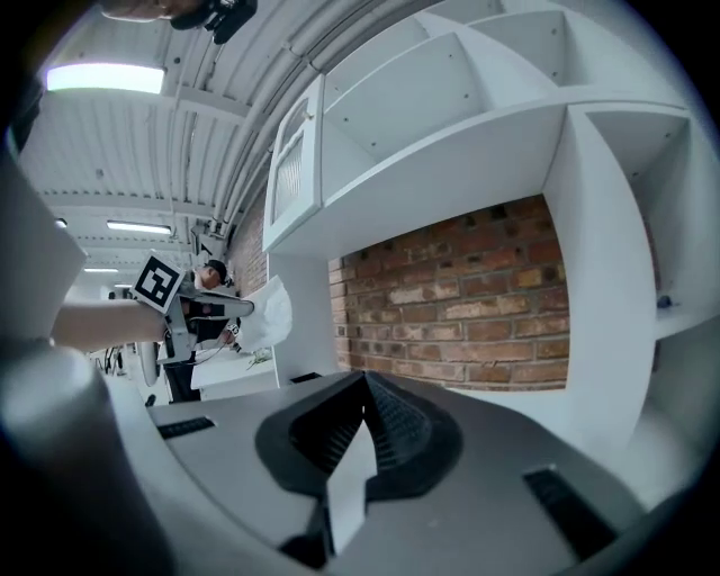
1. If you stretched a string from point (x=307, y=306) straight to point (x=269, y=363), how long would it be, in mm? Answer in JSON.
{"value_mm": 744}
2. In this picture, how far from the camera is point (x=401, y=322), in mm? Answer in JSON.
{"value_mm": 527}
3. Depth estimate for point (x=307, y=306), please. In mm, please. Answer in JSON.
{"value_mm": 565}
